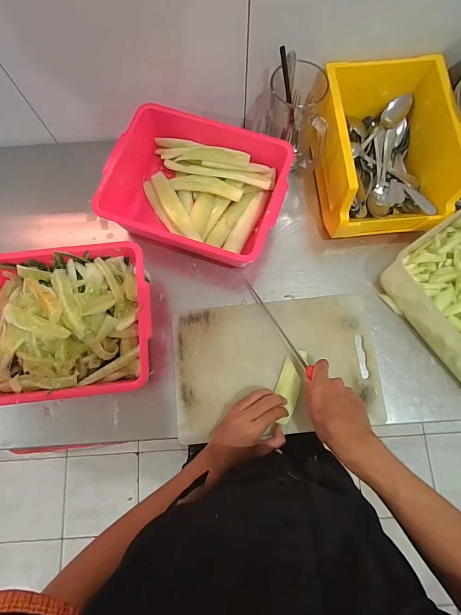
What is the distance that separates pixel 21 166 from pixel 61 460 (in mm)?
1151

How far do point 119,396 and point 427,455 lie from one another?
1.376 m

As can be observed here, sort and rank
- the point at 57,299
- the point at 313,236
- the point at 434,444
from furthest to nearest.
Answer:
the point at 434,444 > the point at 313,236 > the point at 57,299

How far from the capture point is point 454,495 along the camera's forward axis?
1327 mm

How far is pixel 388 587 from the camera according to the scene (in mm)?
244

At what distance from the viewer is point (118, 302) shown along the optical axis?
0.513 meters

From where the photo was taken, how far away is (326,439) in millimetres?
427

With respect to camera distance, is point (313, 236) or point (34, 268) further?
point (313, 236)

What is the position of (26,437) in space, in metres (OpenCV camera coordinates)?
(-0.349, 0.222, 0.543)

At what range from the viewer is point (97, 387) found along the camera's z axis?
1.558 ft

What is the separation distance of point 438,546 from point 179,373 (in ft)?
1.316

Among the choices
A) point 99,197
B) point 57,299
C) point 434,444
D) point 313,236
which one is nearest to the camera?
point 57,299

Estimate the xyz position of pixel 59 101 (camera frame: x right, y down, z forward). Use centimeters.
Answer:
(-33.3, -40.2, 62.1)

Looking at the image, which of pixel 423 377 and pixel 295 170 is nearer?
pixel 423 377

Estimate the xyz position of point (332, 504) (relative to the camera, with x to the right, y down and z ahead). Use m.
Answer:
(0.111, 0.213, 0.345)

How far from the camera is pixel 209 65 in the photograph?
0.541 meters

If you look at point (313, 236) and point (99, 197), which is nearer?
point (99, 197)

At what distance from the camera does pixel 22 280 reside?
20.94 inches

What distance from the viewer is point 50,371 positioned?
496 millimetres

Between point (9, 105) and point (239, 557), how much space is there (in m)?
1.133

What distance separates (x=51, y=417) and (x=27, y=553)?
4.025 feet

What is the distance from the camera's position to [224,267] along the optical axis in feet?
2.017

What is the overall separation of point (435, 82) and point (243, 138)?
342 mm
